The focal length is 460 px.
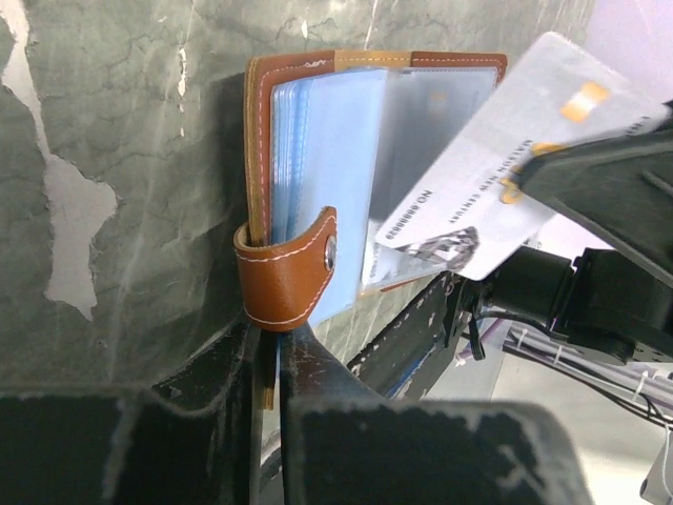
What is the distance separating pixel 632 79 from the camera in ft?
1.872

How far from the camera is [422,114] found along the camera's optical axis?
0.180 meters

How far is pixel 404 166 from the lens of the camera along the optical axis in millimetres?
183

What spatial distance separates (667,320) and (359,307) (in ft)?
0.857

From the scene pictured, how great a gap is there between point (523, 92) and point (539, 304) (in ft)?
0.999

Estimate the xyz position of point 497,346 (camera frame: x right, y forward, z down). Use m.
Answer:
(0.241, 0.704, 0.142)

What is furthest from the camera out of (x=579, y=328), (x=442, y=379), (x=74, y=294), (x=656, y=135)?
(x=442, y=379)

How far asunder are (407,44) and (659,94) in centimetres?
51.5

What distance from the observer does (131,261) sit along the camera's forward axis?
110 millimetres

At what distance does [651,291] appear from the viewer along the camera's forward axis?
361mm

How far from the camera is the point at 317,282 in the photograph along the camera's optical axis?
0.376 feet

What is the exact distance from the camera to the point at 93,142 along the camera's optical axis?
9.2 cm

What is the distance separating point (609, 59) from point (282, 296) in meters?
0.625

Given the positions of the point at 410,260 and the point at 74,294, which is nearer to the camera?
the point at 74,294

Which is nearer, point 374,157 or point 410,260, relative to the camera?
point 374,157

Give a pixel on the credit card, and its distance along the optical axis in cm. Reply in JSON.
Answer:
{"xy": [492, 179], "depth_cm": 16.1}

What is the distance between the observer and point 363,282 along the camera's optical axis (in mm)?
191

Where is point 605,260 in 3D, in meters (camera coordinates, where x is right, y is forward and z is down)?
(0.216, 0.385, 0.007)
